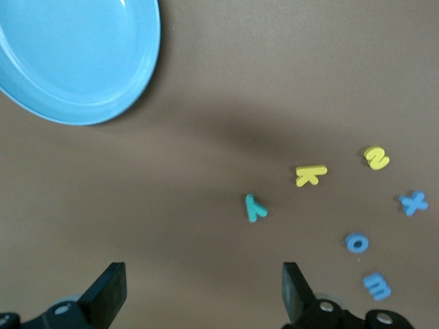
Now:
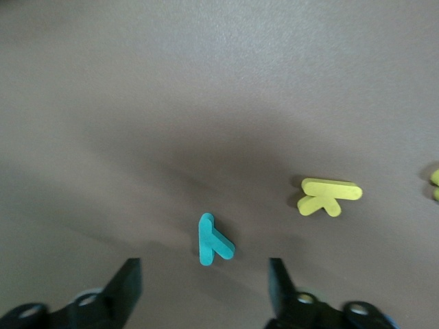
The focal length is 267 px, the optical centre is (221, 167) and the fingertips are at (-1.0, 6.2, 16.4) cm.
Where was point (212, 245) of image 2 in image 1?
[255, 210]
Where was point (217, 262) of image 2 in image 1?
[259, 219]
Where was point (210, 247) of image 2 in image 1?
[254, 211]
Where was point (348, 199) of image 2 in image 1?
[321, 174]
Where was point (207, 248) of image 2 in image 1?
[252, 212]
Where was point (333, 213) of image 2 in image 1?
[314, 183]
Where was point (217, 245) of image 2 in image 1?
[257, 210]
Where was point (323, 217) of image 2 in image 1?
[309, 186]
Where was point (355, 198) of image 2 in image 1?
[324, 173]
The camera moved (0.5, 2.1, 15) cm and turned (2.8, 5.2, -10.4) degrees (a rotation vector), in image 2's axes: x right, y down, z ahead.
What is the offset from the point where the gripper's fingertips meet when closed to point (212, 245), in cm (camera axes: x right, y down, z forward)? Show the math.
Same point in image 1: (255, 210)
Lens distortion: small
With the camera's turn undone = (255, 210) rotated by (-2.8, -5.2, 10.4) degrees = (221, 226)
Disparity in y = 226 - 245 = -19 px
Pixels from centre = 226 - 167 = 59 px
Depth = (focal length * move down - pixels from centre * move ahead) / disparity = (267 * 2.1 - 59 * 15) / (-19) = (560.7 - 885) / (-19) = -324.3 / (-19) = 17.1 cm
Right of the camera = (x - centre x) * depth / focal length = (212 - 221) * 17.1 / 267 = -0.6 cm
Down from the camera = (y - centre y) * depth / focal length = (245 - 167) * 17.1 / 267 = 5.0 cm
Offset = (right, down, depth) - fingertips = (-0.6, 5.0, 17.1) - (-1.0, 6.2, 16.4) = (0.4, -1.2, 0.7) cm
Between the fingers? maybe
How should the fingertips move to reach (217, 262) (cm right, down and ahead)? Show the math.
Same point in image 1: (259, 219)
Lens distortion: small
With the camera's turn undone = (259, 219) rotated by (-2.8, -5.2, 10.4) degrees = (224, 236)
Disparity in y = 236 - 262 = -26 px
Pixels from centre = 236 - 167 = 69 px
Depth = (focal length * move down - pixels from centre * move ahead) / disparity = (267 * 2.1 - 69 * 15) / (-26) = (560.7 - 1035) / (-26) = -474.3 / (-26) = 18.2 cm
Right of the camera = (x - centre x) * depth / focal length = (217 - 221) * 18.2 / 267 = -0.3 cm
Down from the camera = (y - centre y) * depth / focal length = (262 - 167) * 18.2 / 267 = 6.5 cm
Offset = (right, down, depth) - fingertips = (-0.3, 6.5, 18.2) - (-1.0, 6.2, 16.4) = (0.7, 0.3, 1.8) cm
Between the fingers? no
